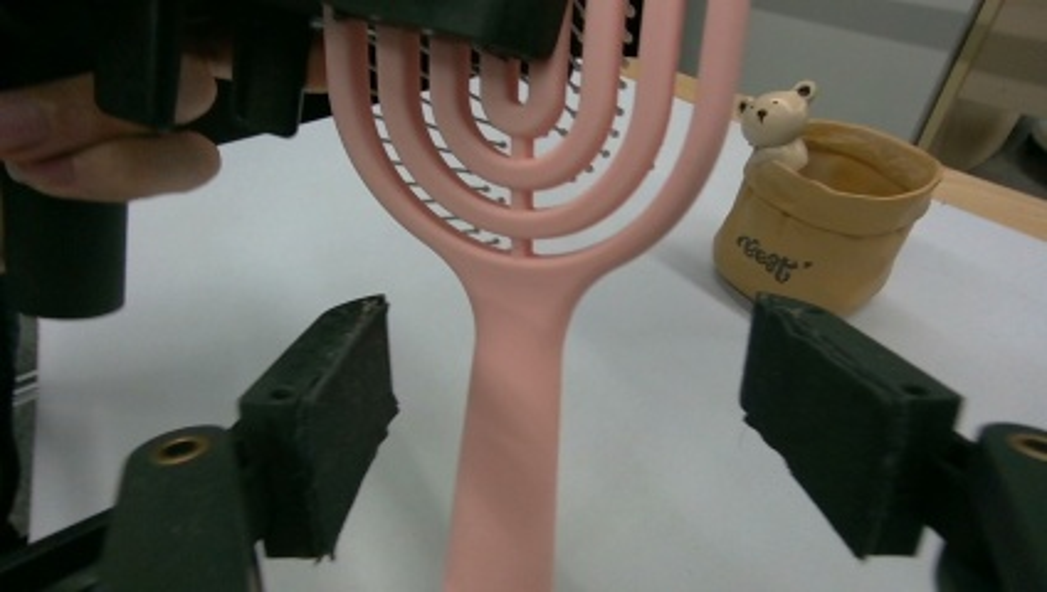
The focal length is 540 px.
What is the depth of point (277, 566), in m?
0.192
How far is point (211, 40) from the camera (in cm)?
15.1
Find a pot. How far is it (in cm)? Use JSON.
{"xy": [828, 223], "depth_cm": 22.8}
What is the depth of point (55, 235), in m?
0.147
